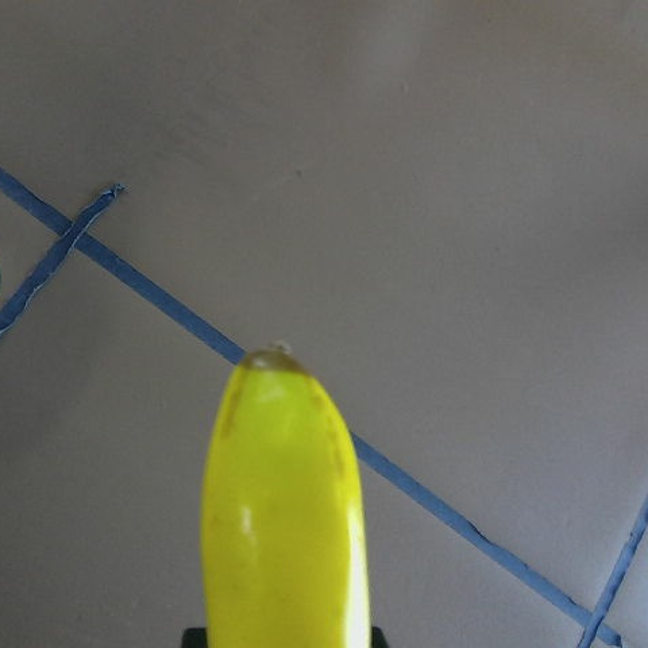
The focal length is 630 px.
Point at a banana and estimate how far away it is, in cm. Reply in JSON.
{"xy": [282, 527], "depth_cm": 13.9}
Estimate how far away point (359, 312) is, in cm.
37.5
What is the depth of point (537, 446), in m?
0.400
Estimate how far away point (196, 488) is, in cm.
34.0
